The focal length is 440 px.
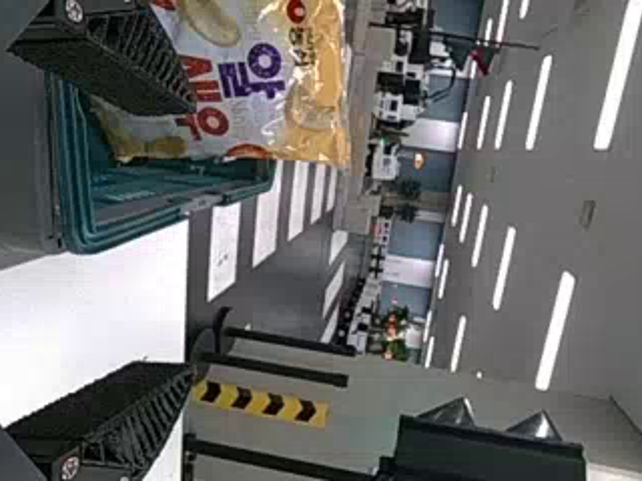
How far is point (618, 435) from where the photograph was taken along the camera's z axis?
244.1 centimetres

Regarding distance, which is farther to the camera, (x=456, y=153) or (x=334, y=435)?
(x=456, y=153)

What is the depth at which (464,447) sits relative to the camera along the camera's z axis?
1.629m

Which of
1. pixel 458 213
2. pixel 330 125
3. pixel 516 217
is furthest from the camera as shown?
pixel 458 213

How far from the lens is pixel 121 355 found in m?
0.540

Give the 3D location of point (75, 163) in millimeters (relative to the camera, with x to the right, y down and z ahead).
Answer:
(-108, -34, 200)

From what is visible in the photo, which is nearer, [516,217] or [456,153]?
[516,217]

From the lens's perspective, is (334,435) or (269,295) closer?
(334,435)

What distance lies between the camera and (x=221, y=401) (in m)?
2.559

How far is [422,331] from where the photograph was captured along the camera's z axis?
12.494m

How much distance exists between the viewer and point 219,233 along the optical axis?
2632 millimetres

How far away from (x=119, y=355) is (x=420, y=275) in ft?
43.871

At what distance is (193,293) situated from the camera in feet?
7.984

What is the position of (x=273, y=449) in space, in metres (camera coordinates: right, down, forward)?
(-0.269, 1.225, 2.566)

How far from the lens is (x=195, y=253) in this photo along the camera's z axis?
2387 millimetres

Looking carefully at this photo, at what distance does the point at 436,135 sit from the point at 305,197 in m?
9.406

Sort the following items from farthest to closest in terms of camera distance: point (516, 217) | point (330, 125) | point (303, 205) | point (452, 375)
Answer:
point (516, 217), point (303, 205), point (452, 375), point (330, 125)

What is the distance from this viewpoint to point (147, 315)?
58.3 centimetres

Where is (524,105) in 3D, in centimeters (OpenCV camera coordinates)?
(319.4, -212.8, 653.5)

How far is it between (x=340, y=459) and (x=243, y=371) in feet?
2.546

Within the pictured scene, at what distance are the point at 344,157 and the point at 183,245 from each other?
0.322 meters

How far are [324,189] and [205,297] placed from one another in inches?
128.03

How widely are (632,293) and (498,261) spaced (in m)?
3.863
